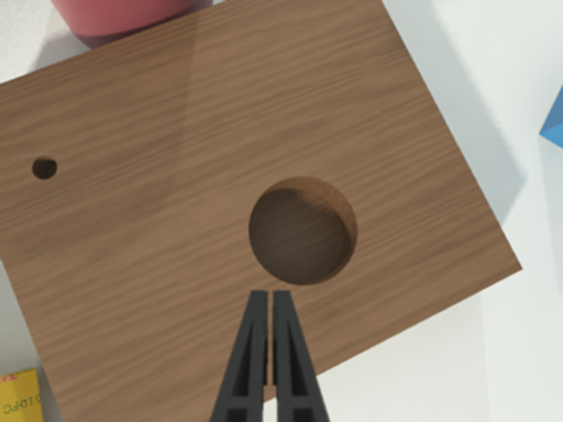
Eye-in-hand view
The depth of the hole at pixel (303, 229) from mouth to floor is 1.0 inches.
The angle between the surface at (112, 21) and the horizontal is 90°.
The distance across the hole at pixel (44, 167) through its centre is 0.4 inches.
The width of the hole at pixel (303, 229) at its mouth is 1.8 inches.
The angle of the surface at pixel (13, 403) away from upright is 54°.
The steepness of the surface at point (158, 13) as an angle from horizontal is 90°.
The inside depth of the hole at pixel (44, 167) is 0.5 inches.
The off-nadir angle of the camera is 10°.
